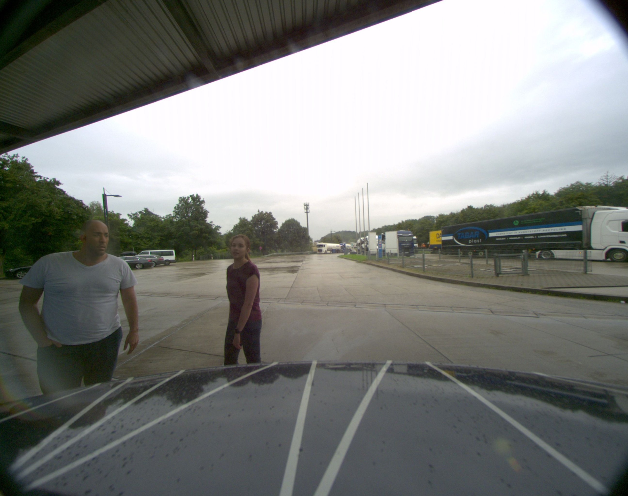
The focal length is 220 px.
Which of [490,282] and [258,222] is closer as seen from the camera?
[490,282]

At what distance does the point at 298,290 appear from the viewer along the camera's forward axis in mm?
8865

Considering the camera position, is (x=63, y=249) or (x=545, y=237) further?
(x=545, y=237)

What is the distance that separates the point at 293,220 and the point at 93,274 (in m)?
65.5

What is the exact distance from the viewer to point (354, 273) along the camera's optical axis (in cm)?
1425

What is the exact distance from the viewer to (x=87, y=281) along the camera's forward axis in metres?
1.54

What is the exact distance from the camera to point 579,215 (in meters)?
16.4

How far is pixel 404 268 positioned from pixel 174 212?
44.6m

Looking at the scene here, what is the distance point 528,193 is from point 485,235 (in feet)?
95.6

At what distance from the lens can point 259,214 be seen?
59.0m

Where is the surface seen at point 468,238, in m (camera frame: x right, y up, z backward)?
(17.78, 1.39, -25.53)

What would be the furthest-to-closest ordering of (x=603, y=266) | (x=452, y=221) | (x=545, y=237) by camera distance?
(x=452, y=221)
(x=545, y=237)
(x=603, y=266)

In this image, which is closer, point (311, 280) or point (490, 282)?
point (490, 282)

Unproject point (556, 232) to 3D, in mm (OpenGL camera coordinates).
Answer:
(19301, 1445, -17629)

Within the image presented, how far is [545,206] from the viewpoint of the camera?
3657cm

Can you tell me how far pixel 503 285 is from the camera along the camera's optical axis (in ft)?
25.5

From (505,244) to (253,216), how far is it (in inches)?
2197

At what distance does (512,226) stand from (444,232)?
328 inches

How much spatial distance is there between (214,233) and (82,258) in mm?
46965

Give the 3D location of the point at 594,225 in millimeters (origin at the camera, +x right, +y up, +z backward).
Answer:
(19895, 1790, -15733)

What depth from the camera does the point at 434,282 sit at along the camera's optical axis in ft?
31.7

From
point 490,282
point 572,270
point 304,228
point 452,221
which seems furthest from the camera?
point 304,228

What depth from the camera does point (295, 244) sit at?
213 ft
